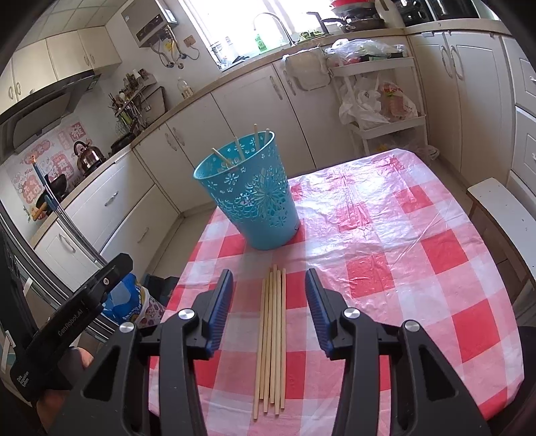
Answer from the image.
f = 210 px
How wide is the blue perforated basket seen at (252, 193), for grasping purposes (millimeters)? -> It's about 106 mm across.
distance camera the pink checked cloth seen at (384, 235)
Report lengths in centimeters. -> 25.8 cm or so.
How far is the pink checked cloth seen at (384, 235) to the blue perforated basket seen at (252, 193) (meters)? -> Best guess: 0.192 m.
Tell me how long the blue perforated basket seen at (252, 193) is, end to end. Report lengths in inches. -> That's around 7.5 in.
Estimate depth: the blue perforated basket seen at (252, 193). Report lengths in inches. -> That's 10.2 in.
